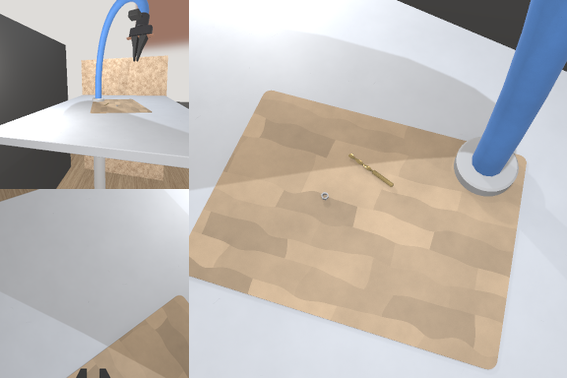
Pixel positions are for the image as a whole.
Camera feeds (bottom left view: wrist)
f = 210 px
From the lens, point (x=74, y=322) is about 40 cm away.
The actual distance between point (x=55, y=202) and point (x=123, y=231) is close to 16 cm.
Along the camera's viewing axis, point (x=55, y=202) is 45 cm out.
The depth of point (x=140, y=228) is 45 cm.
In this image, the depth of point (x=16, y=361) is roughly 38 cm.
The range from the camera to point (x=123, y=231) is 44 cm.
